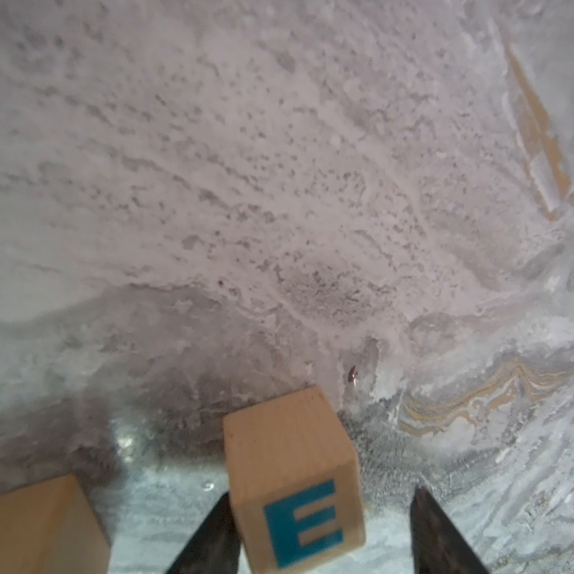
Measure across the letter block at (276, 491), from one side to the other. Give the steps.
True size ≈ 2.8 cm
Edge pixels: (231, 506), (358, 466)
Apparent size = √((358 - 231)² + (506 - 466)²) = 133 px
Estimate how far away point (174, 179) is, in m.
0.078
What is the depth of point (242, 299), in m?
0.091
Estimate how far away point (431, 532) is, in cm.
7.8
